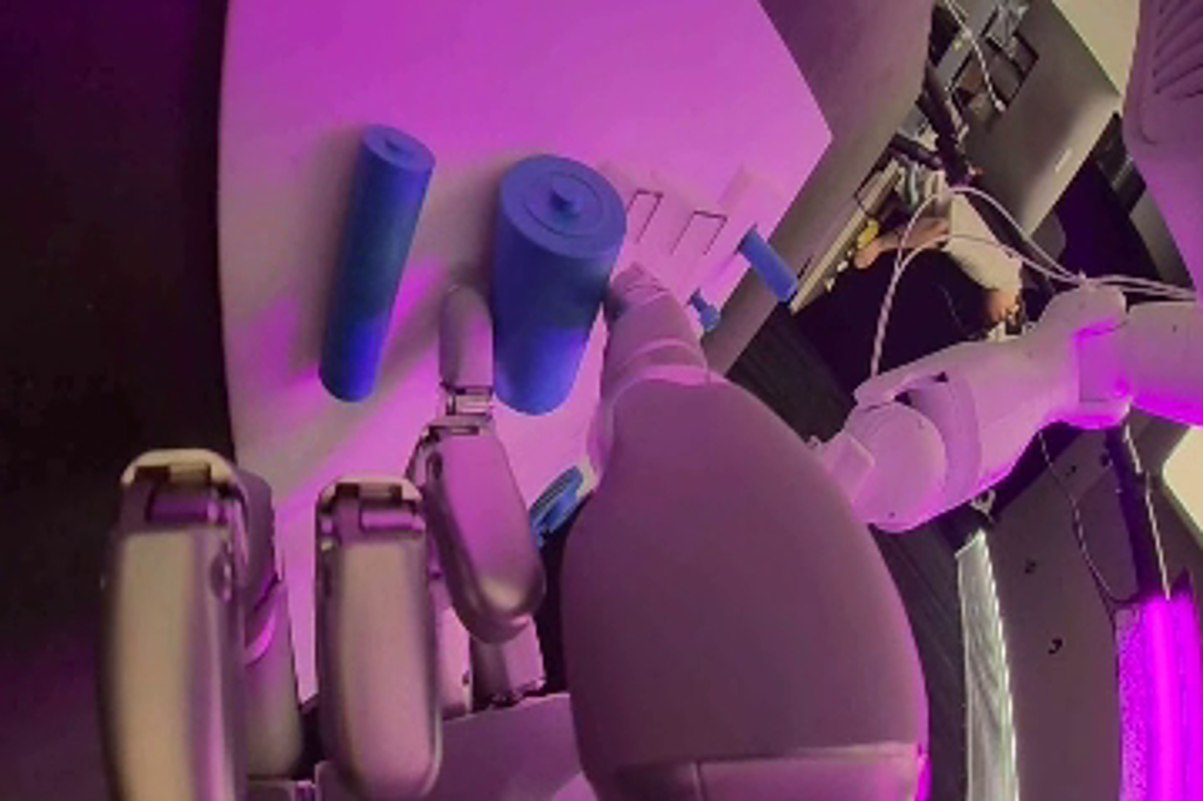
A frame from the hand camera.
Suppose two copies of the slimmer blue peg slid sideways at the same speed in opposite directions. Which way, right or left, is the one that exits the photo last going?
Right
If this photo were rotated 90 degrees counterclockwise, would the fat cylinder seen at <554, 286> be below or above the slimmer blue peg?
Above
